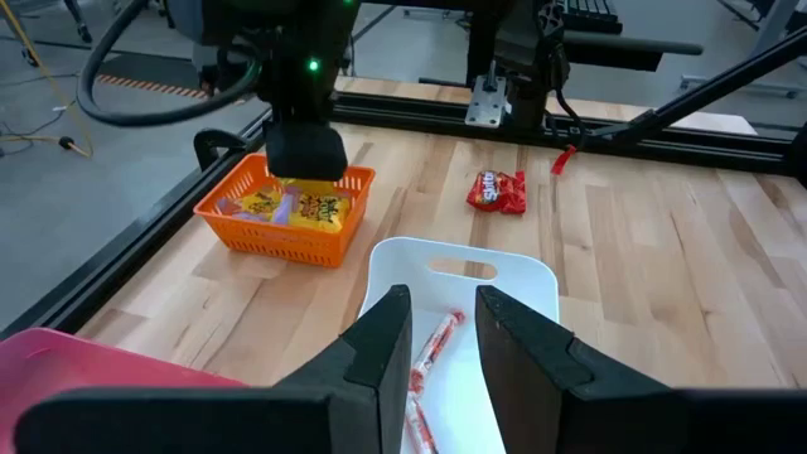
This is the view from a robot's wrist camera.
Operator: On the horizontal interval spanning the centers of the yellow packet at pixel column 320, row 209 and the red packet at pixel column 497, row 194, which end, right or left, is the red packet at pixel column 497, row 194 at?
Robot: Right
Operator: From the camera's view, which of right or left makes the statement 'the red packet at pixel column 497, row 194 lies to the ___ of the yellow packet at pixel column 320, row 209' untrue?
Robot: Left
